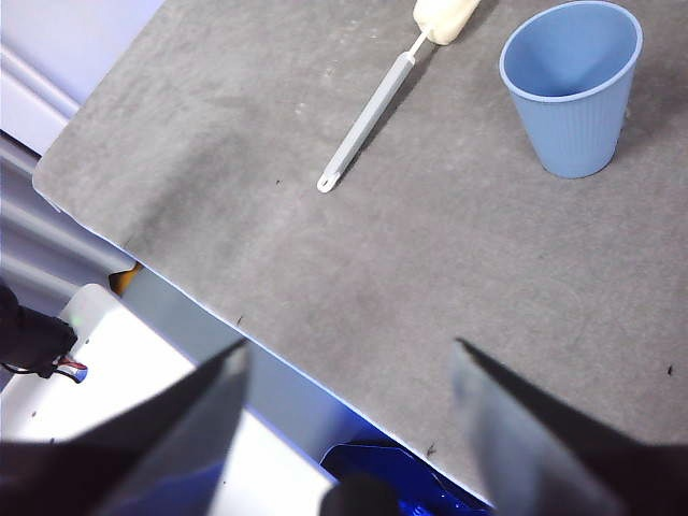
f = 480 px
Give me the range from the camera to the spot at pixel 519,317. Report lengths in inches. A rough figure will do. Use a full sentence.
The range from the camera to the spot at pixel 519,317 is 14 inches.

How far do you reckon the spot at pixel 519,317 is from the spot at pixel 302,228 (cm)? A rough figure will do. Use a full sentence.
The actual distance between the spot at pixel 519,317 and the spot at pixel 302,228 is close to 23 centimetres.

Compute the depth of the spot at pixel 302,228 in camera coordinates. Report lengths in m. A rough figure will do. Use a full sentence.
The camera sees the spot at pixel 302,228 at a depth of 0.49 metres.

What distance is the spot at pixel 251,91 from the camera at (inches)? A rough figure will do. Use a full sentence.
From the lens, the spot at pixel 251,91 is about 24 inches away.

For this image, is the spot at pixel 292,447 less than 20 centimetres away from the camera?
nope

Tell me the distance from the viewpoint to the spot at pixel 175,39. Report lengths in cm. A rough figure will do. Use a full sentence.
From the lens, the spot at pixel 175,39 is about 76 centimetres away.

